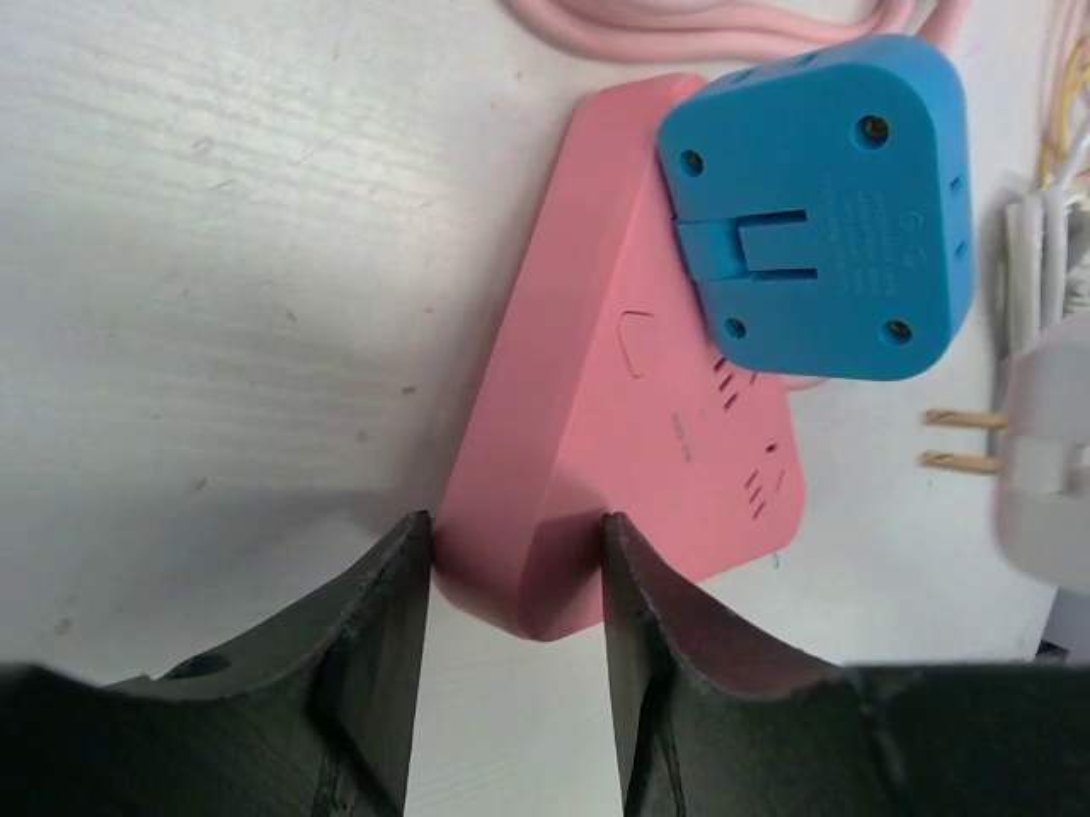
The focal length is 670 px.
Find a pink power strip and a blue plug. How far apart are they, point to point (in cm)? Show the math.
Pink power strip: pixel (610, 409), depth ≈ 14.7 cm
Blue plug: pixel (814, 169), depth ≈ 12.0 cm
Gap in the image plane ≈ 5.6 cm
Depth gap = 14.7 − 12.0 = 2.7 cm
Total distance = √(gap in the image plane² + depth gap²) = √(5.6² + 2.7²) = 6.2 cm
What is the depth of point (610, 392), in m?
0.146
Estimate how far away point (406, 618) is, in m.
0.110
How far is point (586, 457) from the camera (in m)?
0.143
